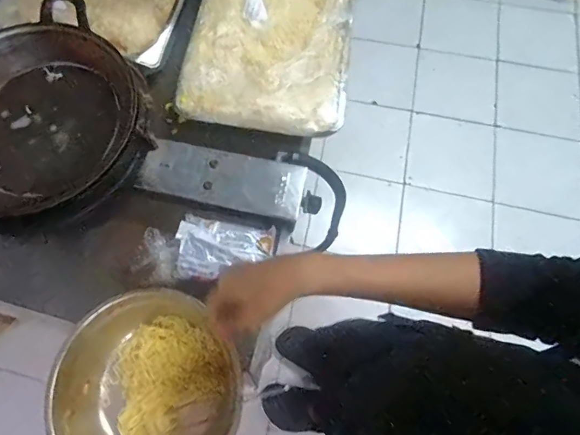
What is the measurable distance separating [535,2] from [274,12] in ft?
5.241

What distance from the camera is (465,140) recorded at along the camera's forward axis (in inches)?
67.85

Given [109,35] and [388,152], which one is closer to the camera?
[109,35]

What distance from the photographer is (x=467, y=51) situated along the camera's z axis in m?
1.737

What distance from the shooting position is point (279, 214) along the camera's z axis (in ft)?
2.006

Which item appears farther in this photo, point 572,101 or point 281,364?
point 572,101

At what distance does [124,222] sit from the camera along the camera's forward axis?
2.108ft

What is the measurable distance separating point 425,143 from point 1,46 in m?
1.510

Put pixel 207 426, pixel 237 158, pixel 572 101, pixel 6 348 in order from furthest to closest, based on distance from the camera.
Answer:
pixel 572 101 → pixel 6 348 → pixel 237 158 → pixel 207 426

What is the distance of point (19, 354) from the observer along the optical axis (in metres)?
1.357

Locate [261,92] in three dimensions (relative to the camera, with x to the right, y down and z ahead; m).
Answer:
(-0.046, -0.200, 0.657)

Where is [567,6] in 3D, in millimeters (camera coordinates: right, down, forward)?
(1142, -889, 1832)

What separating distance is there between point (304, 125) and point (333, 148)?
0.948 m

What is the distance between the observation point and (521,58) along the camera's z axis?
1693 millimetres

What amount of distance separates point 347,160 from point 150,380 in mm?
1182

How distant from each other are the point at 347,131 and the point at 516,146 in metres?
0.619

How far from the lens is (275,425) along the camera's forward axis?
1.334 m

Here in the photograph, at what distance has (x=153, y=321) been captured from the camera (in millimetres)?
616

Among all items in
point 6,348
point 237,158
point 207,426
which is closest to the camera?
point 207,426

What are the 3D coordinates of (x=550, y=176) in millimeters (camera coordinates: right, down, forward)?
(928, -164, 1668)

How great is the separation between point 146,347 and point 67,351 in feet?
0.332

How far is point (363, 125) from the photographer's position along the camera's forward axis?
5.397 feet
